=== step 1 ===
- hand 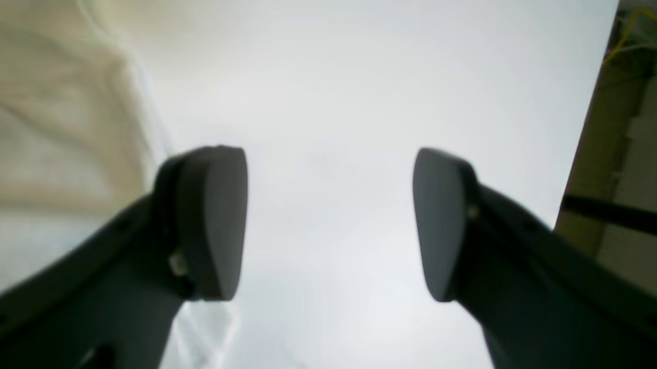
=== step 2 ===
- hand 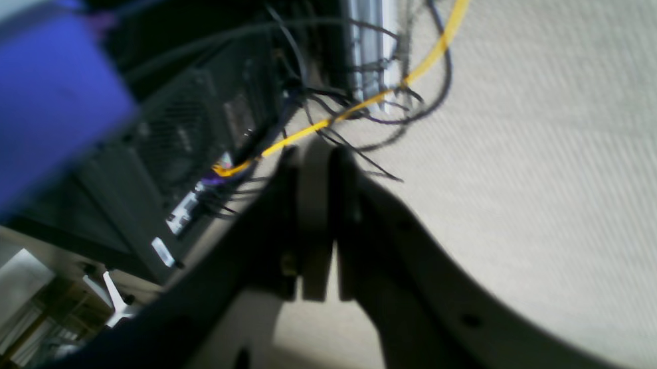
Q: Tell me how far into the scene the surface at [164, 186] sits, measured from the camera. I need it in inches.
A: About 17.7 inches from the camera.
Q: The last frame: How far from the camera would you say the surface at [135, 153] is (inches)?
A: Somewhere near 15.8 inches.
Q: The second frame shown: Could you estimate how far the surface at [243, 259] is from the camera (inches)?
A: 2.9 inches from the camera.
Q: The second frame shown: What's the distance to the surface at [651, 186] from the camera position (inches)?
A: The depth is 22.1 inches.
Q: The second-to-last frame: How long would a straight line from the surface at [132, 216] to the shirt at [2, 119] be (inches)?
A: Looks like 5.2 inches.
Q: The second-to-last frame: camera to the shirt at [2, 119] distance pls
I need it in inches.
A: It's roughly 6.3 inches from the lens.
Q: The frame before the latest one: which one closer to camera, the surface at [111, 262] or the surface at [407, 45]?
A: The surface at [111, 262] is in front.
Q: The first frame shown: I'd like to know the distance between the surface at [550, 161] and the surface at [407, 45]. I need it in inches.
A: The distance is about 5.2 inches.
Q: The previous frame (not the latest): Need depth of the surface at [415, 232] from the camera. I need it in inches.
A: Depth: 8.9 inches.
